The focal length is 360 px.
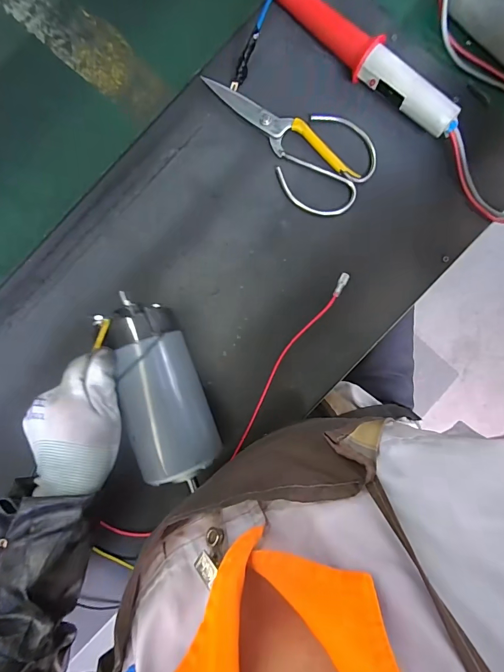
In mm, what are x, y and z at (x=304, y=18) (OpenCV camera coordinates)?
(54, -329, 371)

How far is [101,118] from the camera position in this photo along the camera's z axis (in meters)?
0.395

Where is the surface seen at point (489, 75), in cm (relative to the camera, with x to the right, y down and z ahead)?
(25.4, -27.9, 38.3)

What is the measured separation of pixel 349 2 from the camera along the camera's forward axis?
38.7 centimetres

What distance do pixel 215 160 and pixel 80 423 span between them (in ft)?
0.972

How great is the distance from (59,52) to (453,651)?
1.936 feet

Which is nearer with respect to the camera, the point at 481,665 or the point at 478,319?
the point at 481,665

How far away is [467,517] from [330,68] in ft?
1.393

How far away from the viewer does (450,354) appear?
3.672 feet

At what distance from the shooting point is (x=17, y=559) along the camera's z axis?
270 mm

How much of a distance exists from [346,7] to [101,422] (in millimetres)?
493

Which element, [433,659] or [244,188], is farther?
[244,188]

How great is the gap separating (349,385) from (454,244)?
207 millimetres

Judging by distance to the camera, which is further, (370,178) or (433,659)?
(370,178)

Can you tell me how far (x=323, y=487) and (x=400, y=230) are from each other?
0.290 metres

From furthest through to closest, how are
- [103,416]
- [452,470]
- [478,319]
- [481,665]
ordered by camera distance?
[478,319], [103,416], [452,470], [481,665]

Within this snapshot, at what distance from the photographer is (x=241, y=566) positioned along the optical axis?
18.7 cm

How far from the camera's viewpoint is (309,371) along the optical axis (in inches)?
15.57

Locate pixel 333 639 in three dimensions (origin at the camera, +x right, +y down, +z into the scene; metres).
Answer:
(0.033, 0.125, 0.147)

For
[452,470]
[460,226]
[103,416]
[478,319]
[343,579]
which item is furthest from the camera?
[478,319]

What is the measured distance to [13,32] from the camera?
15.96 inches

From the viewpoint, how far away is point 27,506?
269 millimetres

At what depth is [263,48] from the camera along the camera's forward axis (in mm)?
383
